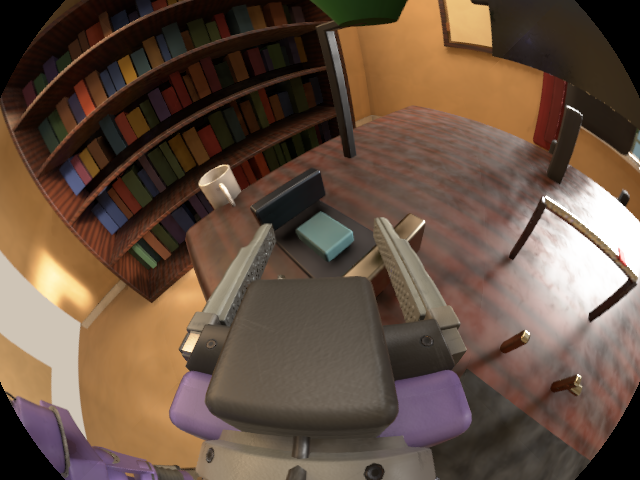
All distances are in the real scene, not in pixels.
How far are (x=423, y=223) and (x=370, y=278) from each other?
3.66 inches

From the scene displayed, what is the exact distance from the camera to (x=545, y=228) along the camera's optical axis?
23.2 centimetres

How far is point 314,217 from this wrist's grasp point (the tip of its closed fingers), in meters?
0.169

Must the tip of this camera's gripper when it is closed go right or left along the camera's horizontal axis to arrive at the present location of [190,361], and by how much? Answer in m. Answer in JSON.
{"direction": "left", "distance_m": 0.043}

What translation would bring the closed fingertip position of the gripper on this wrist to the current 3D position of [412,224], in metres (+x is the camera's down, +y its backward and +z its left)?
(-0.009, -0.050, -0.100)

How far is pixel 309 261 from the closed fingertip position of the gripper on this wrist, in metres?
0.143

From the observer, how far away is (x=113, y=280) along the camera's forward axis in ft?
4.836

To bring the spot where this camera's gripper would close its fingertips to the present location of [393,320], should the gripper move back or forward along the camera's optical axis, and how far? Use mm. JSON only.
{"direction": "forward", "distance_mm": 58}

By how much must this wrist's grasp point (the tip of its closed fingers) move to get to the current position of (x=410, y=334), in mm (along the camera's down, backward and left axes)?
(37, 113, -25)

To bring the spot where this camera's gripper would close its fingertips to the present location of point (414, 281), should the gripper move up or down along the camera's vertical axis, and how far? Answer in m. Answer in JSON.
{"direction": "down", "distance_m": 0.027}

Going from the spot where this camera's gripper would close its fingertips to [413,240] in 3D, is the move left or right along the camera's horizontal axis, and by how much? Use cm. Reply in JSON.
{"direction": "right", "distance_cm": 10.0}

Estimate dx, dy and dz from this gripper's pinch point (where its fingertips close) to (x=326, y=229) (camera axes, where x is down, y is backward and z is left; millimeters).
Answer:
(-8, -143, -7)

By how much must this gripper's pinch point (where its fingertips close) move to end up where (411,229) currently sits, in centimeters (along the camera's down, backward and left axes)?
(-0.3, -4.6, -9.7)

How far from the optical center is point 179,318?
120.9 cm

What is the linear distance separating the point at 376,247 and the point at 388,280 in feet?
0.148

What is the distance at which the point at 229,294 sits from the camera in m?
0.093

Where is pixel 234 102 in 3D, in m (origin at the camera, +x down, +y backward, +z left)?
(-1.124, -1.371, 0.699)

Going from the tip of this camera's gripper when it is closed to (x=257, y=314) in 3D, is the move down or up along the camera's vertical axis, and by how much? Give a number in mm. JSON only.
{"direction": "down", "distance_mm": 23}

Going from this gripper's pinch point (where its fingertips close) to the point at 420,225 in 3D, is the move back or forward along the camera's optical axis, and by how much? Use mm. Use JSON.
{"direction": "forward", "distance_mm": 48}
